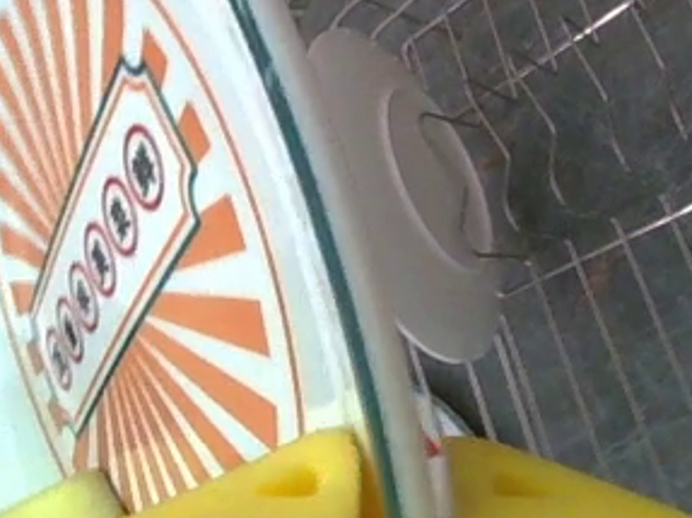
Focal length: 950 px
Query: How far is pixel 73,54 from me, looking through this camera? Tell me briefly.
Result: It's about 15.0 centimeters away.
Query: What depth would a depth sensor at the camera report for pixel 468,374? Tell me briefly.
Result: About 58.0 centimeters from the camera.
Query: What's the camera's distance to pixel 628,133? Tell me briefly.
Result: Pixel 628,133 sits about 49.2 centimeters away.
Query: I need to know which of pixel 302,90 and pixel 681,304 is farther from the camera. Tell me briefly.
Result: It's pixel 681,304.
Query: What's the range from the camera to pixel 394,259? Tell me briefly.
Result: 41.5 centimeters, roughly.
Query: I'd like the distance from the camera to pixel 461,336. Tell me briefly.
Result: Close to 45.0 centimeters.
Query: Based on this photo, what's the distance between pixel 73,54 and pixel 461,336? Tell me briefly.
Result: Best guess: 32.3 centimeters.
